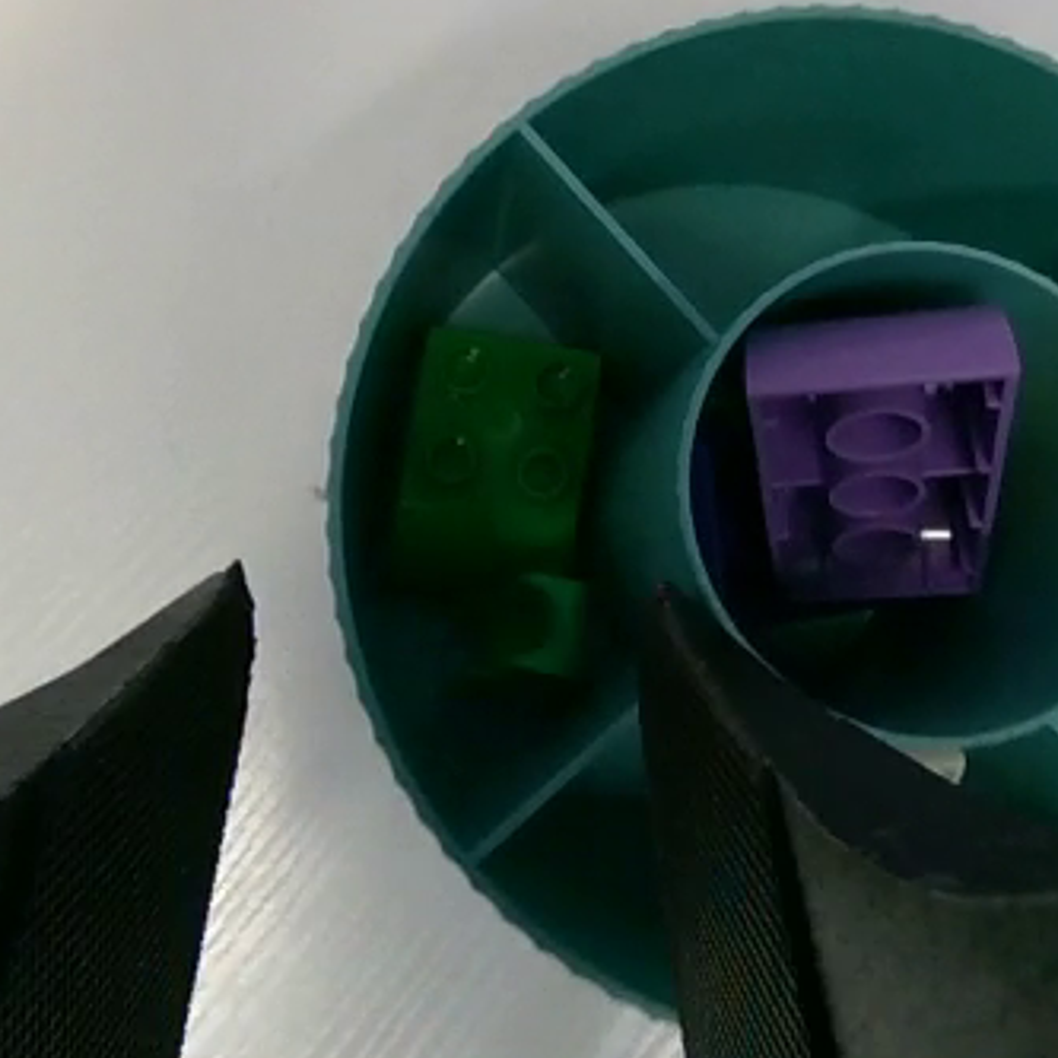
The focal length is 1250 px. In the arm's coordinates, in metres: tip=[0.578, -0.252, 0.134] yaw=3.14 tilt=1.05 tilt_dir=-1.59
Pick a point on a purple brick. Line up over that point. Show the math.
Purple brick: pixel (884, 455)
Where the gripper would land: (446, 622)
Gap right in the picture ≈ 0.055 m
Gap up in the picture ≈ 0.019 m
Picture right, in the arm's axes = (cos(yaw), sin(yaw)) = (cos(3.14), sin(3.14)) = (-1.000, 0.002)
Picture up, in the arm's axes = (-sin(yaw), cos(yaw)) = (-0.002, -1.000)
Move = gap right * picture right + gap up * picture up = 0.055 * (-1.000, 0.002) + 0.019 * (-0.002, -1.000) = (-0.055, -0.019) m
New position = tip + move = (0.578, -0.252) + (-0.055, -0.019) = (0.523, -0.271) m
Distance to move = sqrt((-0.055)^2 + (-0.019)^2) = 0.058 m
Lined up before moving (within 0.02 m)? 0.058 >= 0.02, so no
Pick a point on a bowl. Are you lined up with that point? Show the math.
Bowl: pixel (875, 36)
Where the gripper would land: (446, 622)
Gap right in the picture ≈ 0.062 m
Gap up in the picture ≈ 0.084 m
Picture right, in the arm's axes = (cos(yaw), sin(yaw)) = (cos(3.14), sin(3.14)) = (-1.000, 0.002)
Picture up, in the arm's axes = (-sin(yaw), cos(yaw)) = (-0.002, -1.000)
Move = gap right * picture right + gap up * picture up = 0.062 * (-1.000, 0.002) + 0.084 * (-0.002, -1.000) = (-0.062, -0.084) m
New position = tip + move = (0.578, -0.252) + (-0.062, -0.084) = (0.516, -0.336) m
Distance to move = sqrt((-0.062)^2 + (-0.084)^2) = 0.104 m
Lined up (within 0.02 m)? 0.104 >= 0.02, so no
